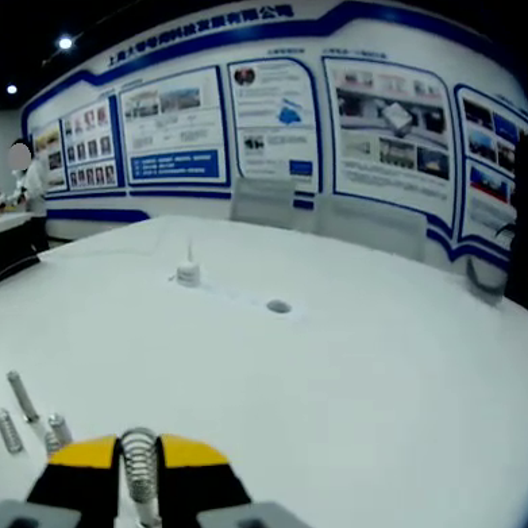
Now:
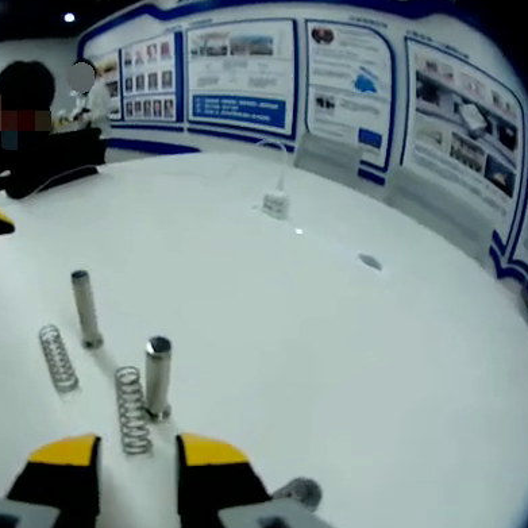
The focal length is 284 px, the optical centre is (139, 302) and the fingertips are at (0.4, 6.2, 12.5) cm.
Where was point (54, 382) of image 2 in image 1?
[7, 448]
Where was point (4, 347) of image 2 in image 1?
out of view
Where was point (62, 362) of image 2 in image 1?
[12, 434]
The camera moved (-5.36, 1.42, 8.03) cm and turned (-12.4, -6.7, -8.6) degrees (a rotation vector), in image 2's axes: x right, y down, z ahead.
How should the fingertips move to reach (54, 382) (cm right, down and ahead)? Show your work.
Same point in image 1: (7, 448)
Lens distortion: too large to triangulate
Depth by eye ≈ 17.2 cm
Right of the camera ≈ -5.5 cm
Down from the camera ≈ 5.2 cm
From the fingertips = (right, down, depth) - fingertips = (-5.5, 5.2, 17.2) - (0.4, 6.2, 12.5) = (-5.9, -1.0, 4.7) cm
Is that point where the fingertips would close? no
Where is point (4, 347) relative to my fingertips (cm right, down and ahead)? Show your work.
Same point in image 1: out of view, so can't triangulate
Depth by eye ≈ 19.8 cm
Right of the camera ≈ -10.3 cm
Down from the camera ≈ 3.5 cm
From the fingertips = (right, down, depth) - fingertips = (-10.3, 3.5, 19.8) - (0.4, 6.2, 12.5) = (-10.7, -2.7, 7.3) cm
Is that point where the fingertips would close? no
